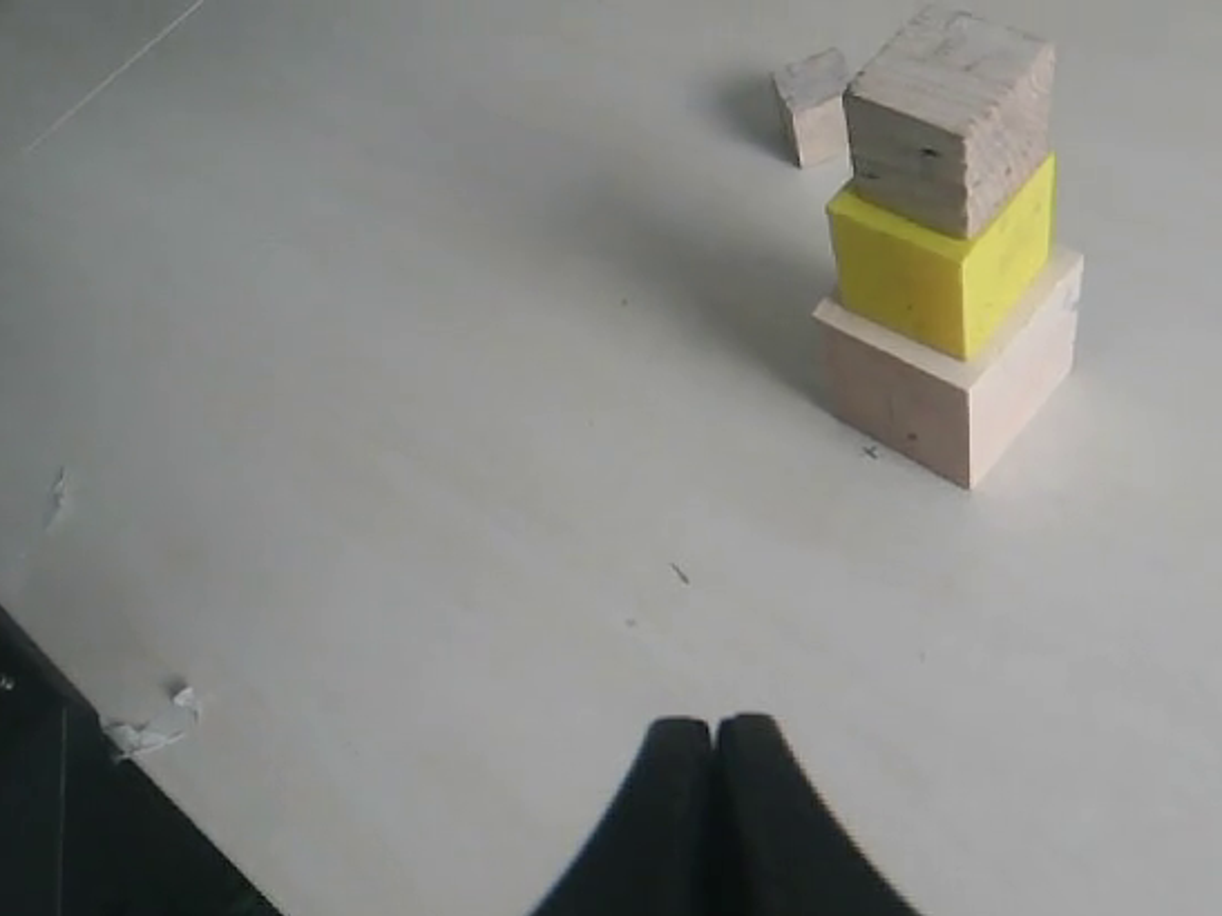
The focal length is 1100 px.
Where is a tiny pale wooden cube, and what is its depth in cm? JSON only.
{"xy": [809, 88], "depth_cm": 59.9}
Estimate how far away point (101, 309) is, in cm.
68.7
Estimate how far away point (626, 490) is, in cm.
53.6
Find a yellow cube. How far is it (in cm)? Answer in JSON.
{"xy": [939, 289], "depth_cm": 41.0}
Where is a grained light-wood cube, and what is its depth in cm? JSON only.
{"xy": [950, 414], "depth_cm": 45.4}
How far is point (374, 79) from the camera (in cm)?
74.3
